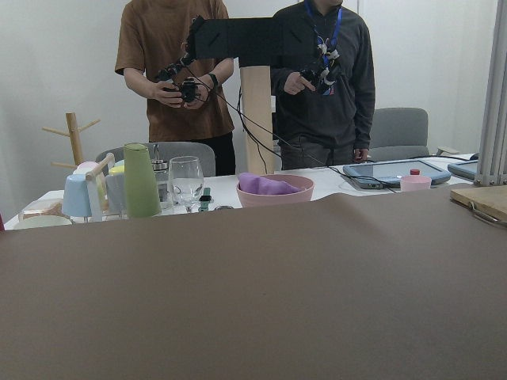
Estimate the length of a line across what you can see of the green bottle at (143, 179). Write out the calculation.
Real size ≈ 5.9 cm
Edge pixels: (125, 181), (154, 178)
Apparent size = sqrt((154 - 125)^2 + (181 - 178)^2) = 29 px
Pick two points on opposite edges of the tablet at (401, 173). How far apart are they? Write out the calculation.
Real size ≈ 32.5 cm
Edge pixels: (349, 177), (446, 170)
Apparent size = sqrt((446 - 349)^2 + (177 - 170)^2) = 97 px
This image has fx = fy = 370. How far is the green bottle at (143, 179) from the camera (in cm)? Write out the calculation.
Depth = focal length * real size / apparent size = 370 * 5.9 / 29 = 75.3 cm
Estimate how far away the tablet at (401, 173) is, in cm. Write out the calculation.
Depth = focal length * real size / apparent size = 370 * 32.5 / 97 = 124.0 cm
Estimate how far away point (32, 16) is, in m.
2.188
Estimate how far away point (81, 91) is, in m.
2.352
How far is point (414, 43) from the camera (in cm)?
266.6
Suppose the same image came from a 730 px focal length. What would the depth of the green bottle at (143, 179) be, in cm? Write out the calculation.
Depth = focal length * real size / apparent size = 730 * 5.9 / 29 = 148.5 cm
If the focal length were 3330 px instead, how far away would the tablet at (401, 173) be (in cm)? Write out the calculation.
Depth = focal length * real size / apparent size = 3330 * 32.5 / 97 = 1115.7 cm
